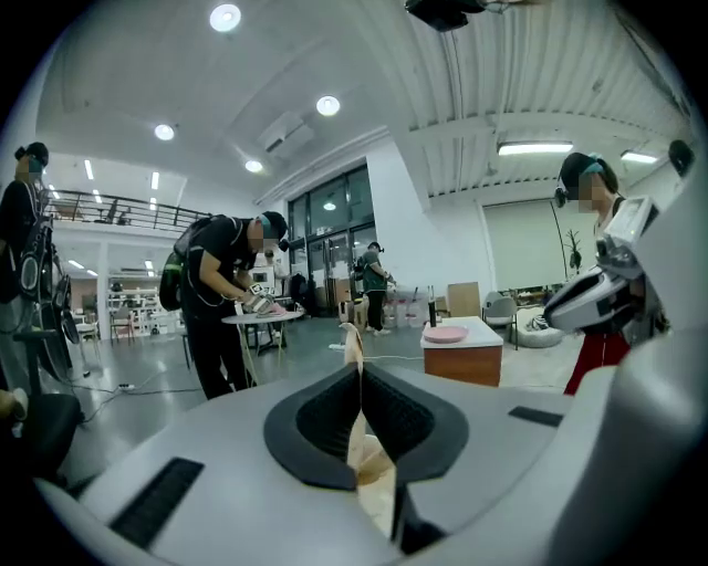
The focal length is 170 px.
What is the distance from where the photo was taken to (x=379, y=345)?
2.217m

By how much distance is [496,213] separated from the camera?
110.06 inches

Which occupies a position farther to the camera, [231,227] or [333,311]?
[333,311]

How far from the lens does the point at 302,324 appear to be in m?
3.650

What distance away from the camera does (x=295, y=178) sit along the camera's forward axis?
4.571 metres

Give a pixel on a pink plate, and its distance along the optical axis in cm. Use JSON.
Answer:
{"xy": [446, 334], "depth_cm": 79.2}

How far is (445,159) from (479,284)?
2.491 meters

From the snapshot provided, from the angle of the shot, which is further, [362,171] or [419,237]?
[362,171]

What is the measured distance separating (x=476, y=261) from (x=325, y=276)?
3.713m

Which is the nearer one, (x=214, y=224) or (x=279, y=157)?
(x=214, y=224)

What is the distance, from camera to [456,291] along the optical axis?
3110mm

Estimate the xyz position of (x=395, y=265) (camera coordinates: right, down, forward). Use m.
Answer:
(0.896, -0.354, 3.658)

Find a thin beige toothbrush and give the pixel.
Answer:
[354, 346]

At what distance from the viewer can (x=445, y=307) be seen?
10.227 feet

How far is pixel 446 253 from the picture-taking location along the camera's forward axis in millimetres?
3272

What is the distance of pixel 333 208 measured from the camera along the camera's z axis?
4.607 m

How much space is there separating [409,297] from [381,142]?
13.795 feet

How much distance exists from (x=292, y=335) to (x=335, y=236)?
2.886 metres

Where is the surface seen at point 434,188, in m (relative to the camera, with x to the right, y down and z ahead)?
(1.634, -1.941, 3.009)
